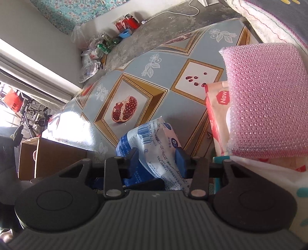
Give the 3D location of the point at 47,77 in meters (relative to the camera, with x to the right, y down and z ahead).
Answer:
(-1.159, -0.427, 1.180)

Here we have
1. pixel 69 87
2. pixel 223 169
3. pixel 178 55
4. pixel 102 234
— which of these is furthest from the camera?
pixel 69 87

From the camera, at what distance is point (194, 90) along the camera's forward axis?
197mm

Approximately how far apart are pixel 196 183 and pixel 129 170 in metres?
0.05

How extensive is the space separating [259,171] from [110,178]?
0.321ft

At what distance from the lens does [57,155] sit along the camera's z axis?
0.22 meters

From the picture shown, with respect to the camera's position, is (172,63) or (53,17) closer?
(172,63)

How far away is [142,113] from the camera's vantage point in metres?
0.23

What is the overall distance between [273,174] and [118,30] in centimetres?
179.3

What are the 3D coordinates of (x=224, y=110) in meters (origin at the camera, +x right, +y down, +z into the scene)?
(0.068, -0.007, 0.132)

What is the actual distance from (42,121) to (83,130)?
2102mm

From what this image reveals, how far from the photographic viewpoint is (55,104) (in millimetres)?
1466

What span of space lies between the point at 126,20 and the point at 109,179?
5.426ft

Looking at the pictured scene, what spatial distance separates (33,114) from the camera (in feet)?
4.62

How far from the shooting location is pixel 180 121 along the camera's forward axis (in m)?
0.19

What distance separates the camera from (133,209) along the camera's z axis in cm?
4.7

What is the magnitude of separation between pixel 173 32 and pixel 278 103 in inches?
45.41

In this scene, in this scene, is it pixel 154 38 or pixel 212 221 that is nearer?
pixel 212 221

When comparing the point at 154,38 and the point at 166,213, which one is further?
the point at 154,38

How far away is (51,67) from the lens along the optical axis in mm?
1111

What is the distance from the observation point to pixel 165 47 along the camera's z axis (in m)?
0.26

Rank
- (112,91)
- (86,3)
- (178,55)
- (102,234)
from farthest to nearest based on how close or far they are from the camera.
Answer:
1. (86,3)
2. (112,91)
3. (178,55)
4. (102,234)

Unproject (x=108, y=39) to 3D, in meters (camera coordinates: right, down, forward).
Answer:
(-0.543, -0.892, 1.419)
